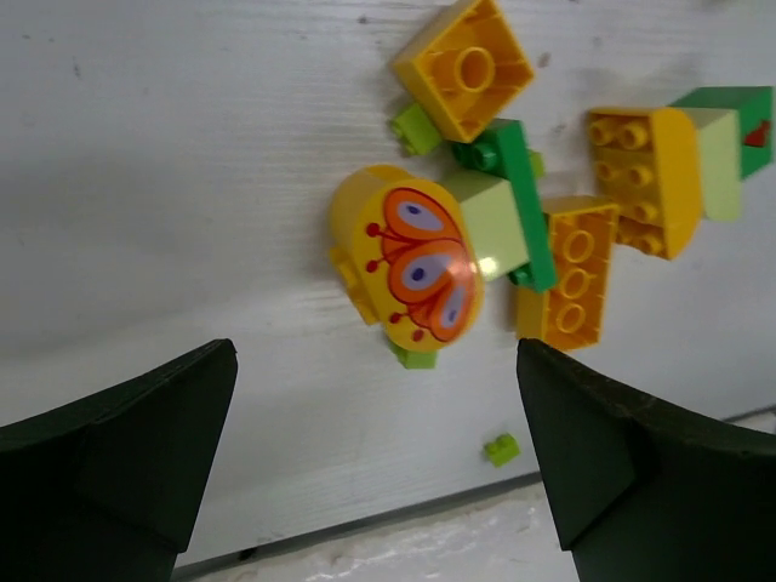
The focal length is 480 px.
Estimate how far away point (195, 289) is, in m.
0.164
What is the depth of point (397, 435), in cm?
22.1
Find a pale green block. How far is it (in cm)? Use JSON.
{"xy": [483, 194], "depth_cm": 15.4}
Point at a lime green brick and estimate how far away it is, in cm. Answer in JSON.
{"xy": [418, 136], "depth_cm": 16.4}
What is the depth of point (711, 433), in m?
0.072
